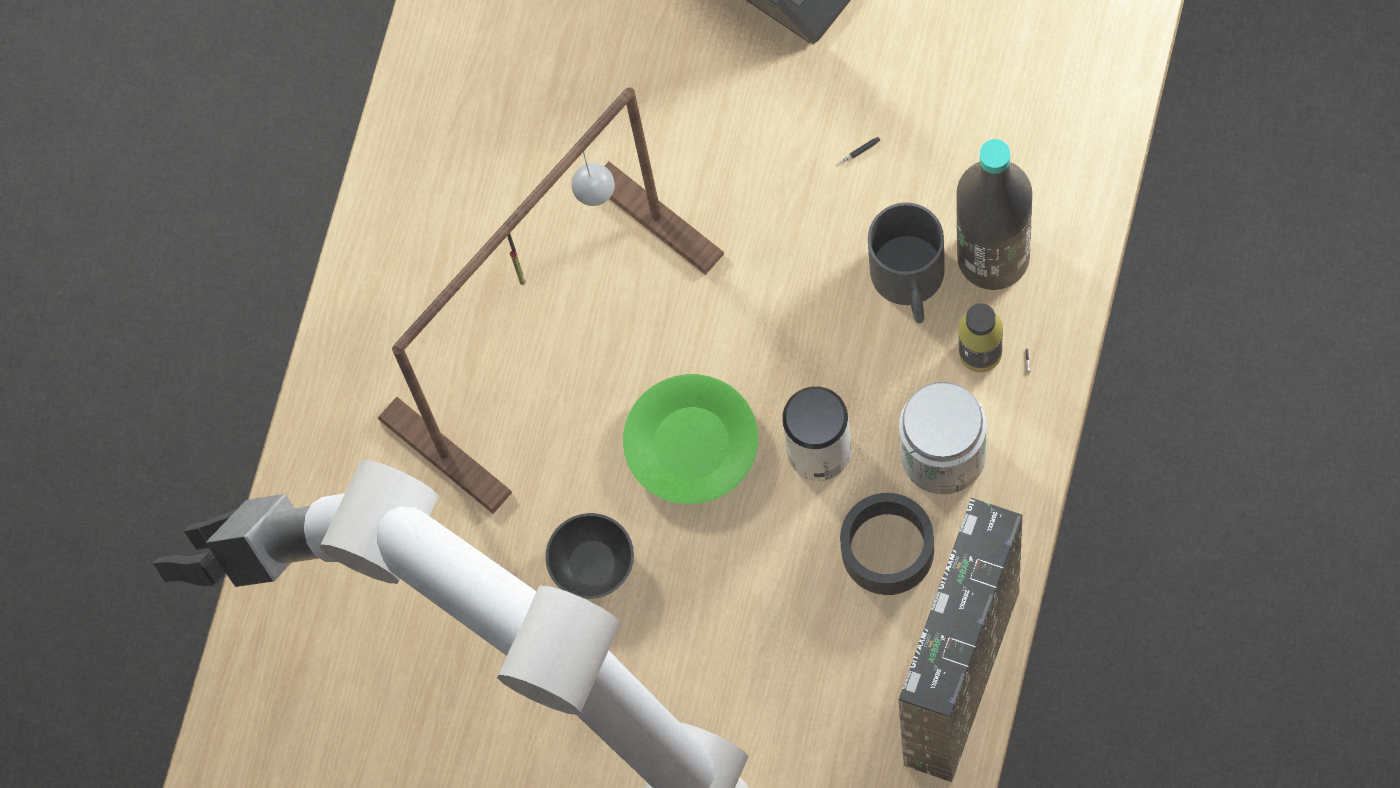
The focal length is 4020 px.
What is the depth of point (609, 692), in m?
3.57
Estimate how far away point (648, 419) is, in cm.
415.7
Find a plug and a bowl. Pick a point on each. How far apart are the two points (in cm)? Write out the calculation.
Plug: at (861, 149), depth ≈ 423.5 cm
Bowl: at (589, 555), depth ≈ 412.5 cm
Difference in the image plane ≈ 50.9 cm
Depth difference = 423.5 − 412.5 = 11.0 cm
Total distance = √(difference in the image plane² + depth difference²) = √(50.9² + 11.0²) = 52.1 cm
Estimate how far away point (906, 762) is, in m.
4.02
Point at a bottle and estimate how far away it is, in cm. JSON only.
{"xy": [980, 338], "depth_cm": 407.3}
